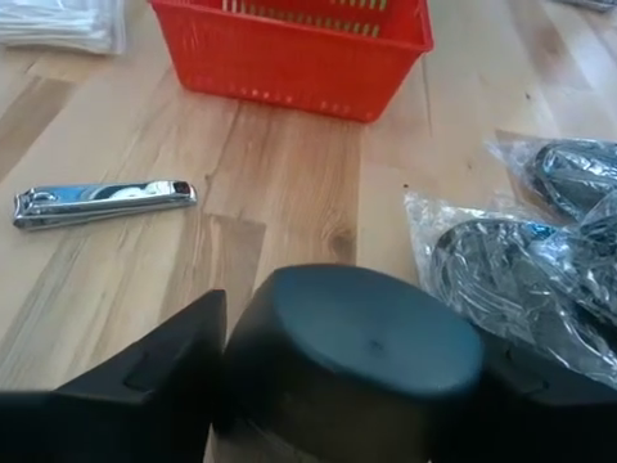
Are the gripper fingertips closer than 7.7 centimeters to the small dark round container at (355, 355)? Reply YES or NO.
YES
